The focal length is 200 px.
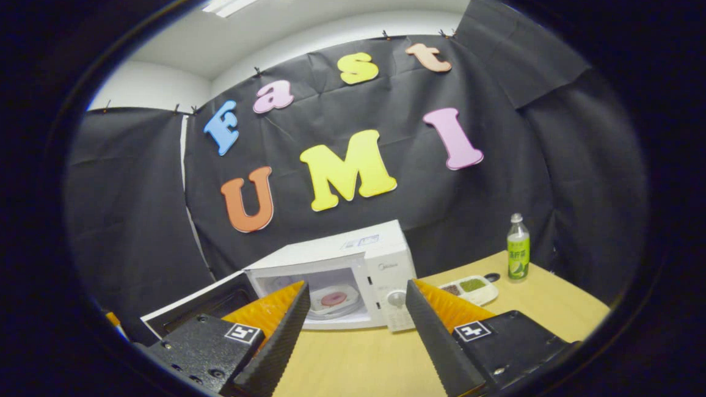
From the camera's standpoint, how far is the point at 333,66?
0.78 metres

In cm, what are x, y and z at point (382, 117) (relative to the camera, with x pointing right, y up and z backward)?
(12.4, 38.3, -74.8)

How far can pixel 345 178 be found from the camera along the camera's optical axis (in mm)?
754

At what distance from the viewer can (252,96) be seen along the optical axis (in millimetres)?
786

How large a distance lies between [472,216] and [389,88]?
709 mm

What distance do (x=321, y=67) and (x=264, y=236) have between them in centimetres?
97.8

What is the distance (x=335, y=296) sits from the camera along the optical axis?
509 millimetres

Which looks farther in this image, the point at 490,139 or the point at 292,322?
the point at 490,139

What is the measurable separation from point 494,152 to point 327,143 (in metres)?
0.70

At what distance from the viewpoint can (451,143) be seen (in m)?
0.66

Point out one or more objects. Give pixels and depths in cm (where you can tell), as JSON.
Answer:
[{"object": "microwave oven", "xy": [360, 275], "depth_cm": 36.4}, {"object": "open door", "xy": [201, 303]}, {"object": "small divided tray", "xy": [469, 287], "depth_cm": 41.4}, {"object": "green bottle", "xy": [518, 247]}]

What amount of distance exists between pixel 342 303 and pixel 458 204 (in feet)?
1.80

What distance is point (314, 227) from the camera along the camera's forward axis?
0.76 m

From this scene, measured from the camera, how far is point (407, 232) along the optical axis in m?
0.69

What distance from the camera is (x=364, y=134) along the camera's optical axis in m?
0.76

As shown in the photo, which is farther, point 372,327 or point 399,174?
point 399,174

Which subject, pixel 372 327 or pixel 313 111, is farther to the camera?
pixel 313 111

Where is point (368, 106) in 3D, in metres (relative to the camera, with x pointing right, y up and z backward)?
(0.068, 0.450, -0.759)
